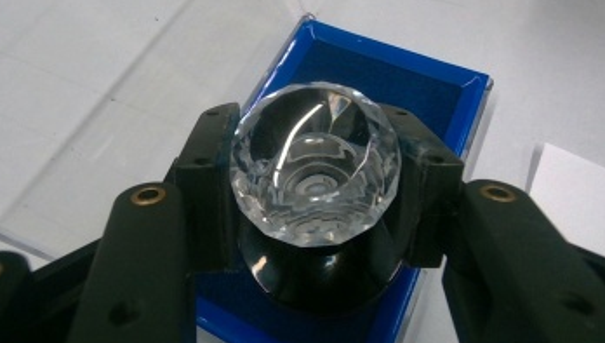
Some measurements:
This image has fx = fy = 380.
the spot at column 265, row 314 depth from viewpoint ... 120 mm.
point-to-point distance the spot at column 433, row 312–the spot at column 33, row 237 ... 156 mm.
sensor-to-spot at column 301, row 326 distance ... 119 mm.
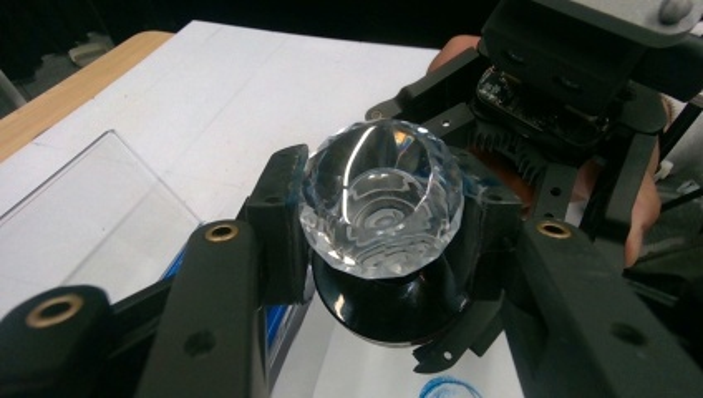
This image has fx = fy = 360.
the spot at column 88, row 191 depth from viewpoint ... 195 mm.
point-to-point distance the spot at column 402, row 131–the spot at column 55, row 45 ... 2374 mm.
sensor-to-spot at column 561, row 47 distance ... 100 mm.
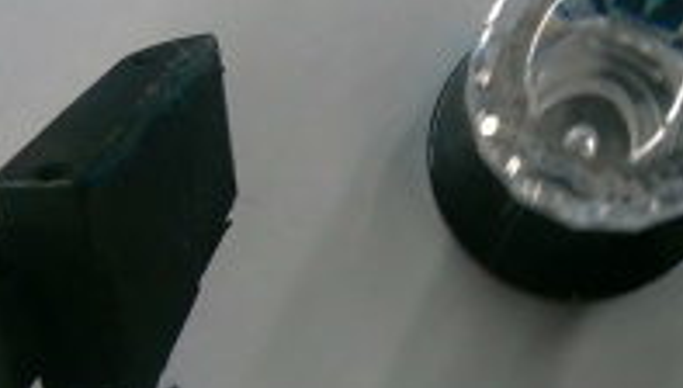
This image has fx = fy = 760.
the spot at column 344, row 244 depth from viewpoint ... 156 mm.
point-to-point distance the spot at column 289, row 362–the spot at column 344, row 244 ... 25 mm.
sensor-to-spot at column 580, row 240 distance ... 140 mm.
